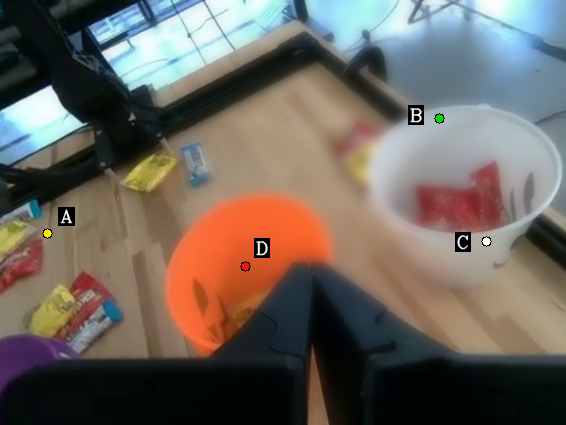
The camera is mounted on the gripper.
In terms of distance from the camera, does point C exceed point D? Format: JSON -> {"value": false}
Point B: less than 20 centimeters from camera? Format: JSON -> {"value": false}
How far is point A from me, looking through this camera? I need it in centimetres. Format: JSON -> {"value_cm": 60.5}
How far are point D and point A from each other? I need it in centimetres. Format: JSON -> {"value_cm": 39.4}
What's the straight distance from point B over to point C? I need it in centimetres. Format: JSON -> {"value_cm": 13.9}
